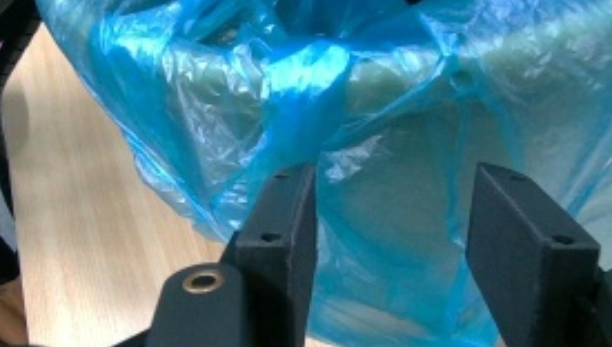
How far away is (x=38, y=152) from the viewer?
408 millimetres

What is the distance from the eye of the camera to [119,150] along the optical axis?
0.391m

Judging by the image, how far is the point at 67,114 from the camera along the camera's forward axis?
0.431 m

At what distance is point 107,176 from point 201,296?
33.6 centimetres

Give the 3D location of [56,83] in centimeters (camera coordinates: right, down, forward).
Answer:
(-22.7, -8.3, 46.4)

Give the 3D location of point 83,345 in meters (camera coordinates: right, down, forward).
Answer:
(-0.130, 0.102, 0.293)

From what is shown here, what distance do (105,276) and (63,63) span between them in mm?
258

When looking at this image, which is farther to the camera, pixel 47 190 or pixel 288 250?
pixel 47 190

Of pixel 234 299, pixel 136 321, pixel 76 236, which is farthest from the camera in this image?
pixel 76 236

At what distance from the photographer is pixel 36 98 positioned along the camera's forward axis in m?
0.455

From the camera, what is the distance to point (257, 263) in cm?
7.2

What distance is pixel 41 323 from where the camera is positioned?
1.009 feet

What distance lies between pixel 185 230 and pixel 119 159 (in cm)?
9.7

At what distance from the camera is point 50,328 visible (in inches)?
11.97

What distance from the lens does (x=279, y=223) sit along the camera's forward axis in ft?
0.255
